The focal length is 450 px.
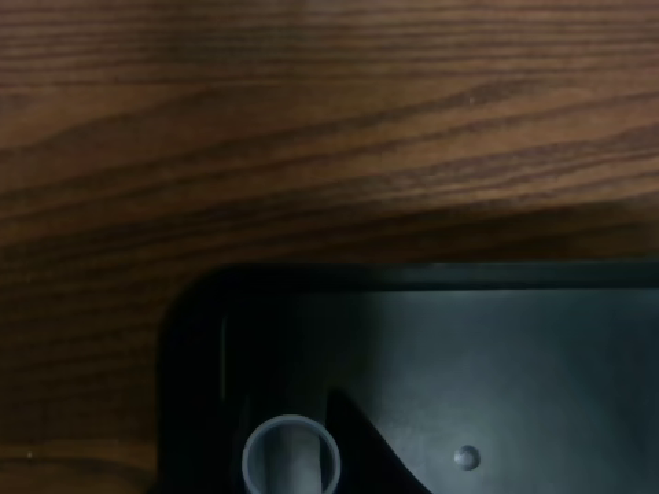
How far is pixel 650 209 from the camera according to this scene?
0.171 meters

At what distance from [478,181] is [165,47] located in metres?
0.123

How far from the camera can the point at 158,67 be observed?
0.155 metres

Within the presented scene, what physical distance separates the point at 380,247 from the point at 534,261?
0.055m

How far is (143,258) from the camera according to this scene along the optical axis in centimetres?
15.0

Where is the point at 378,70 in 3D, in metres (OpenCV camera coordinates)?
(0.017, -0.064, 0.164)

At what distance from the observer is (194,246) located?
152 mm

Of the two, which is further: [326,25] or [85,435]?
[326,25]

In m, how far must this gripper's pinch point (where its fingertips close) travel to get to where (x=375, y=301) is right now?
0.066

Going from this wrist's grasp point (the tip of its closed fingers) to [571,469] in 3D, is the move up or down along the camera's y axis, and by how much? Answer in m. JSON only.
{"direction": "down", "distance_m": 0.040}

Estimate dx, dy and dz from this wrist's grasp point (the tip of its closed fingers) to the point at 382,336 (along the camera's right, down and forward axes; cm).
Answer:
(2.7, -0.5, 5.8)

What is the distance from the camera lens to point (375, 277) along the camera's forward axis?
15.5 cm

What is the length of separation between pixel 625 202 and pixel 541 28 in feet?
0.232

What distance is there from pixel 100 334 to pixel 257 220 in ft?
0.220

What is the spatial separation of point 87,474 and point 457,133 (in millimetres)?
176

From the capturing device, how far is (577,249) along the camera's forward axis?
0.166 metres

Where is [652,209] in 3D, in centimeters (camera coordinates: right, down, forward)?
(11.6, -1.4, 17.1)

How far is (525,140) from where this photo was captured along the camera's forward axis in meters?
0.167

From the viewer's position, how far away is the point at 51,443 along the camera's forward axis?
14.2cm

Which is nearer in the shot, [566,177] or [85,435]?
[85,435]

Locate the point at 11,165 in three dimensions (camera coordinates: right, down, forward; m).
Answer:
(-0.113, -0.029, 0.147)

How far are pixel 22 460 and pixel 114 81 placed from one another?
0.136 metres

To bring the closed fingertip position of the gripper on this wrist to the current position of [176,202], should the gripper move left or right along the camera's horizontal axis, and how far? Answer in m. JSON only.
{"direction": "left", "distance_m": 0.044}

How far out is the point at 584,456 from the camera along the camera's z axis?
0.524ft
